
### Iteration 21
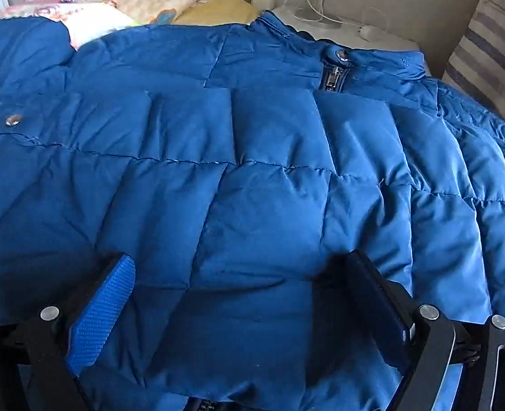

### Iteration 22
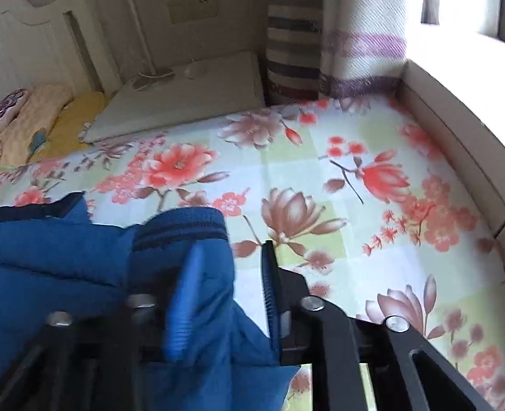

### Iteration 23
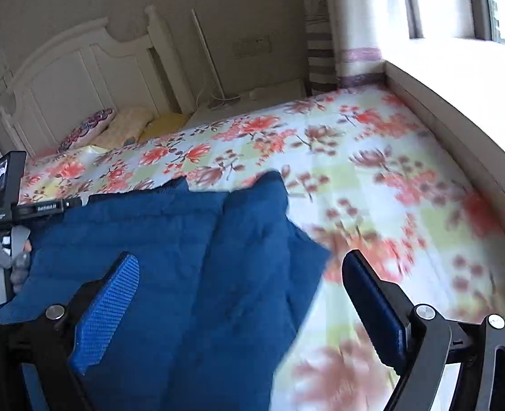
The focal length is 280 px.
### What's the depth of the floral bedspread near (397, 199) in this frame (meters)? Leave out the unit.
0.286

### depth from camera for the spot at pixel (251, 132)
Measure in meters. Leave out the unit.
0.511

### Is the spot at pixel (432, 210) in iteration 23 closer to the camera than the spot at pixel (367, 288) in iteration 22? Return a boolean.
false

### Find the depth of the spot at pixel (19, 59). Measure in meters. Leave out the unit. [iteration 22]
0.735

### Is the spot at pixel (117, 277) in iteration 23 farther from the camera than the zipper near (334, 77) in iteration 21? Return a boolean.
false

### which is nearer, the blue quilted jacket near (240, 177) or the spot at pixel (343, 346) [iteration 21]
spot at pixel (343, 346)

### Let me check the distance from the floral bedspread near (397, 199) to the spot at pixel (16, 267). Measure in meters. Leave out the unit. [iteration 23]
0.505

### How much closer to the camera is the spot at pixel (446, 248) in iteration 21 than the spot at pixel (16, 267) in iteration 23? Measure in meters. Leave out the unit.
0.168

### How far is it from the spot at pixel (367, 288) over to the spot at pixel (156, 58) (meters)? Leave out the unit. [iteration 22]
1.016

